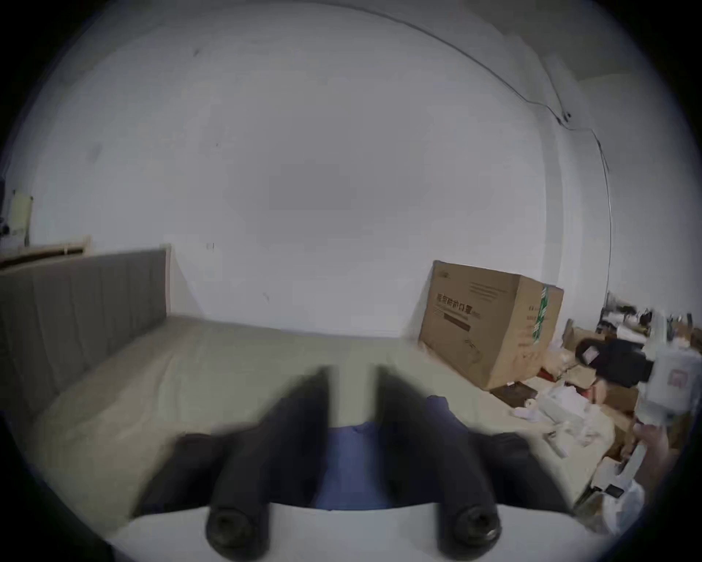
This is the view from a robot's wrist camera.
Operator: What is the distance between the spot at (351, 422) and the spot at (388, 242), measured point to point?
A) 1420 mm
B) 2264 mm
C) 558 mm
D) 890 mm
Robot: D
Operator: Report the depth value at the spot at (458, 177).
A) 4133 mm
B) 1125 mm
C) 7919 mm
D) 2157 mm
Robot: B
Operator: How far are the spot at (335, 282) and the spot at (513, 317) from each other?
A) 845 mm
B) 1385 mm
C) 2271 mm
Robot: A
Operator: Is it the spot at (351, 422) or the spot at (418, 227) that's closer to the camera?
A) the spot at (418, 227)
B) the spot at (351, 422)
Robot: B
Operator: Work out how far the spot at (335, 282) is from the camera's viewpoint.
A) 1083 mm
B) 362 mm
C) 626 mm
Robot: A
